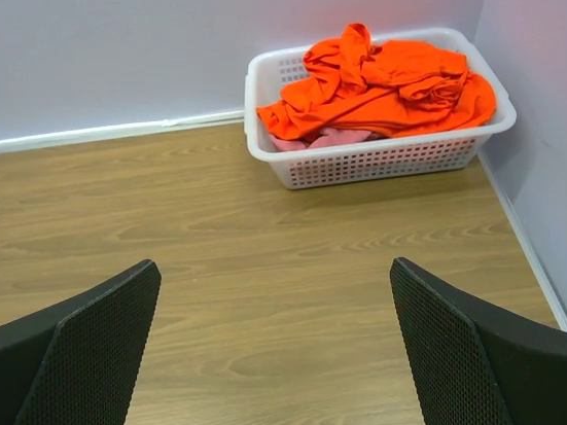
Prompt: How far is it from the orange t-shirt at pixel (388, 79) over to the dusty pink t-shirt at pixel (331, 138)?
Response: 12.0 centimetres

Prompt: Check if point (310, 13) is closer to camera than the dusty pink t-shirt at pixel (331, 138).
Response: No

Prompt: Camera distance of the orange t-shirt at pixel (388, 79)?
Response: 56.6 centimetres

Prompt: distance from camera to point (69, 197)?
Response: 67.0 centimetres

Prompt: Taking the basket at pixel (378, 164) as the reference, how far behind it is point (158, 109) in depth?
Response: 19.9 centimetres

Prompt: Can you tell me whether point (527, 343) or point (205, 296) is closer to the camera?
Response: Point (527, 343)

Prompt: Verify: point (151, 353) has smaller depth from the camera than point (170, 232).
Response: Yes

